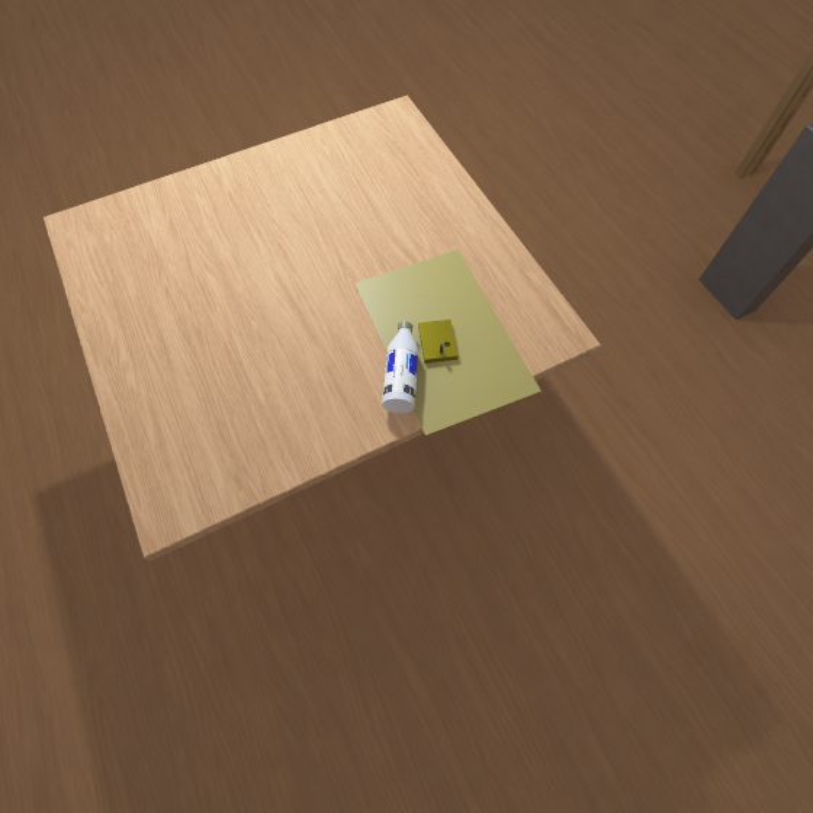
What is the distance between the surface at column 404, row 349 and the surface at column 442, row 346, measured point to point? roughly 8 cm
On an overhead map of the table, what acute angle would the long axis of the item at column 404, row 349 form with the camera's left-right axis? roughly 86°
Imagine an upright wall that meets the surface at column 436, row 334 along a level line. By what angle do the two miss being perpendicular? roughly 0°
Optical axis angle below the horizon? roughly 64°
